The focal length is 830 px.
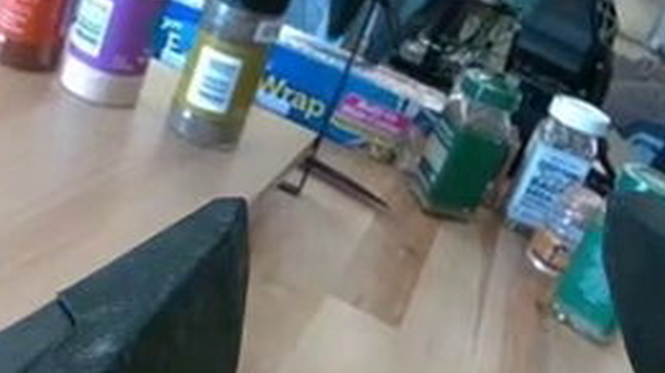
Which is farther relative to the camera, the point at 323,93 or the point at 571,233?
the point at 323,93

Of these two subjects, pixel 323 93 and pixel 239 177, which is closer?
pixel 239 177

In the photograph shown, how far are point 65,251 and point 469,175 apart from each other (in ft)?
1.120

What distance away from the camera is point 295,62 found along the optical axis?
0.674m

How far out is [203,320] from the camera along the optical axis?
0.086 meters

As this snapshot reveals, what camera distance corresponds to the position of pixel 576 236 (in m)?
0.601

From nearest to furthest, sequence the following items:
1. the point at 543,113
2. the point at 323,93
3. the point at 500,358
the point at 500,358 < the point at 323,93 < the point at 543,113

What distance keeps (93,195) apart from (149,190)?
32mm

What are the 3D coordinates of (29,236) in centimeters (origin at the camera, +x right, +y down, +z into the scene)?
(-12.3, 2.0, 34.2)

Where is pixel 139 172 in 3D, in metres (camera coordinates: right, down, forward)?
(-0.097, -0.008, 0.422)

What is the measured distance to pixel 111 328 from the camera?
7.0cm

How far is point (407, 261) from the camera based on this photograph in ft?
1.781

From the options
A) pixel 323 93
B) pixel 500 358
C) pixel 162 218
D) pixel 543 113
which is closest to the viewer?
pixel 162 218

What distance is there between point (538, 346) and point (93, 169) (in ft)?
0.914

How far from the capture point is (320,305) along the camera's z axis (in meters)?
0.461

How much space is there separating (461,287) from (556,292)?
7.0 cm

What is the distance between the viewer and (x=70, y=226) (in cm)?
36.0

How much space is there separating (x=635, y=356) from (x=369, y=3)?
0.407 metres

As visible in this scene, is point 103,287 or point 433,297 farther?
point 433,297

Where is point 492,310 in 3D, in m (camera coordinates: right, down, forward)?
(0.099, 0.076, 0.525)

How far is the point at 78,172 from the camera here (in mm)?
400

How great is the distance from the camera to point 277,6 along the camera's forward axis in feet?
1.474
